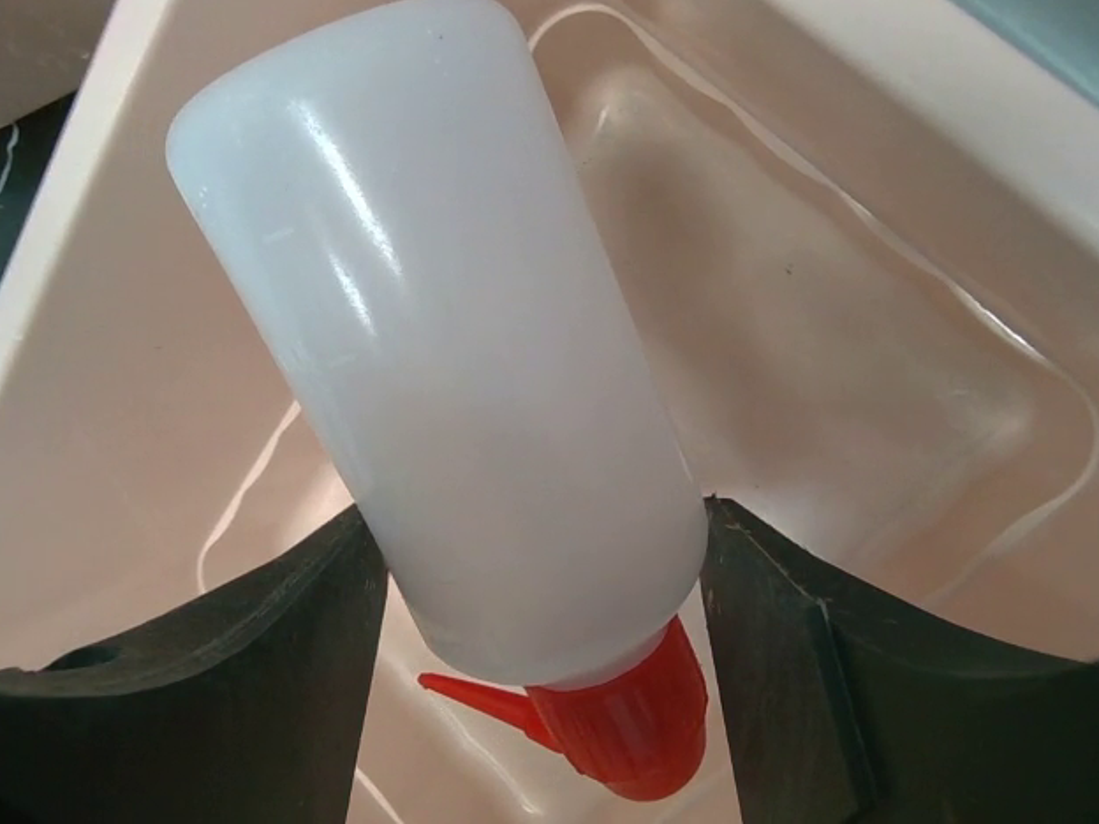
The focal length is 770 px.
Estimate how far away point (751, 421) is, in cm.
24.2
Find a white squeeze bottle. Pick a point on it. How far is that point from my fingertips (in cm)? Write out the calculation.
Where the fingertips would meet: pixel (515, 499), depth ≈ 14.9 cm
White squeeze bottle: pixel (370, 162), depth ≈ 10.0 cm
Ahead = object depth - fingertip depth = 10.0 - 14.9 = -4.9 cm
Right of the fingertips ≈ -1.7 cm
Down from the fingertips ≈ -5.0 cm
Total distance = √(ahead² + right² + down²) = √((-4.9)² + (-1.7)² + (-5.0)²) = 7.2 cm
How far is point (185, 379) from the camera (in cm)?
20.4
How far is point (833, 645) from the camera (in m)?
0.077
